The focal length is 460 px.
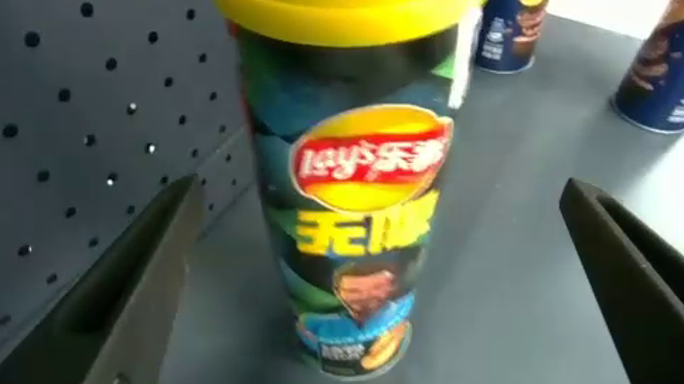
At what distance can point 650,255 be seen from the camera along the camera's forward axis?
9.8 cm

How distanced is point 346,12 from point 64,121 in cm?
14.7

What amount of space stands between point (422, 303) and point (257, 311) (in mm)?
98

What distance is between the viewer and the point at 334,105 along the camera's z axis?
113 mm

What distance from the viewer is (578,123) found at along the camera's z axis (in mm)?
378

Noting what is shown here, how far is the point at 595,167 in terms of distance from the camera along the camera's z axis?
339mm

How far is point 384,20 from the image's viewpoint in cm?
9.7

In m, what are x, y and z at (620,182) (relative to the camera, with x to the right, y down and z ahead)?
(0.199, -0.007, 0.328)

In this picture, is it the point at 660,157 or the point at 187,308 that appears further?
the point at 660,157

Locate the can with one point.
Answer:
(357,162)

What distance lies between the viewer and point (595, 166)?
341 mm

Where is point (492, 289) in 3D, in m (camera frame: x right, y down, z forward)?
(0.089, 0.058, 0.271)

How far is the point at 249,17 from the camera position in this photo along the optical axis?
10.4 cm

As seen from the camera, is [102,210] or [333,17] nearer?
[333,17]

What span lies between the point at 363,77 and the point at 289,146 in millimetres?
31

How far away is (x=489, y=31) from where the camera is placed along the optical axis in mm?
406

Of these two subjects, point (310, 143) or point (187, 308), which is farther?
point (187, 308)

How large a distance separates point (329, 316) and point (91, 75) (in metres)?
0.139
